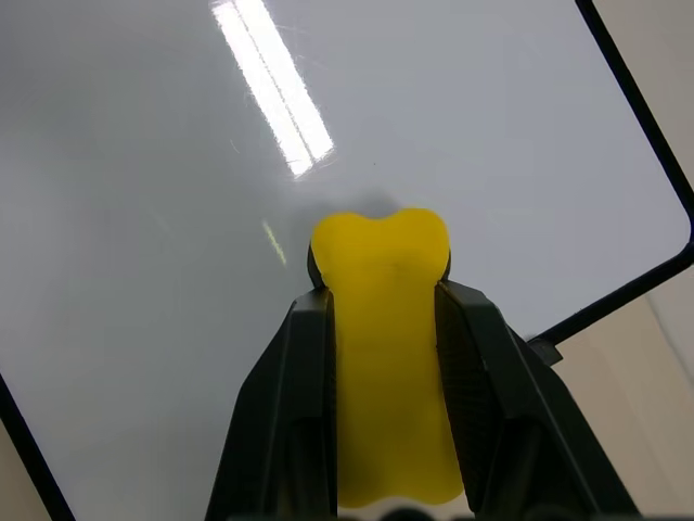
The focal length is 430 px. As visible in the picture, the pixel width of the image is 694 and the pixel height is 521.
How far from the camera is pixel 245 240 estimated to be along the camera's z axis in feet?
0.361

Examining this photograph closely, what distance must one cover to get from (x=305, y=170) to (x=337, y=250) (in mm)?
29

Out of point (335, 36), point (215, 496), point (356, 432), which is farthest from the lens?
point (335, 36)

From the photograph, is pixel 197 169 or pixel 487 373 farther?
pixel 197 169

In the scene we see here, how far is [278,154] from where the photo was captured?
0.112 meters

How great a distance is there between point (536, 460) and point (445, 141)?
8.2cm

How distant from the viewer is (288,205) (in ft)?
0.367

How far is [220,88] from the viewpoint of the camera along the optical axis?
0.361ft

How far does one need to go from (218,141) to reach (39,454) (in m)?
0.084

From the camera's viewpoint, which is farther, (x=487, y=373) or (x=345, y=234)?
(x=345, y=234)

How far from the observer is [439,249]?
9.5 centimetres

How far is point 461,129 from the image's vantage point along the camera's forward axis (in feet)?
0.383

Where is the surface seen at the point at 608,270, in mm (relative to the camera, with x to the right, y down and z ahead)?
(73, 3, 116)

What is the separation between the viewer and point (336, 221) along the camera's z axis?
3.79 inches

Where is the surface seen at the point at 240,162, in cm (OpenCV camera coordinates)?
(-2.6, -2.5, 11.1)

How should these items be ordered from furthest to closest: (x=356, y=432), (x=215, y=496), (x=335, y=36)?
(x=335, y=36)
(x=356, y=432)
(x=215, y=496)

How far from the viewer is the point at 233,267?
109 millimetres

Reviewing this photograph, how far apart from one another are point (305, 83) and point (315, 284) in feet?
0.178

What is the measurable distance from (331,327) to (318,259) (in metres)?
0.018

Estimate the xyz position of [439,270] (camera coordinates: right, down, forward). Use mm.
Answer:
(22, 2, 94)

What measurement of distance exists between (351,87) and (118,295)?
0.080 meters

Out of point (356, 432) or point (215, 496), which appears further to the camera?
point (356, 432)

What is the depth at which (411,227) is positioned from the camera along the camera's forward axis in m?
0.096
